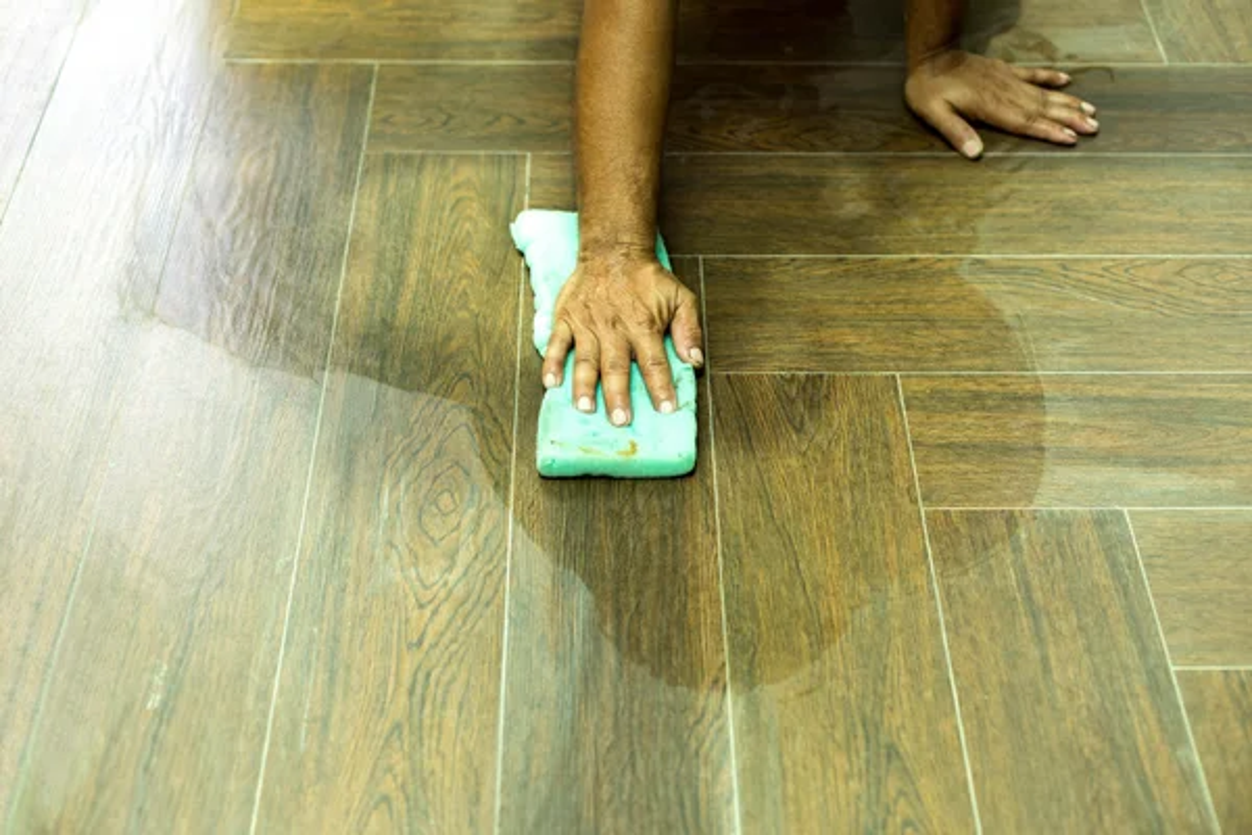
How far would I have to move to get from point 599,616 to point 136,84 in a straight line, in metres? No need to be exact. -> It's about 0.6 meters.
Tell me if the green sponge at 595,428 is beyond 2 meters from the camera. -> nope
distance from the green sponge at 595,428 to point 495,151, in metres? No need to be exact. -> 0.3 meters
Compute the depth of point 495,151 in camera coordinates. [metres] No need to be exact. -> It's 1.4 meters away.
Give the depth of point 599,616 relative to the camera. [metres] No need to be exact. -> Around 1.1 meters.
Estimate the camera's range to point 268,416. [metres] No need to be exact. -> Around 1.2 meters.
Tell me how far into the scene point 136,84 sits, measured from the camera. [metres] No need to be exact. -> 1.4 meters, roughly.
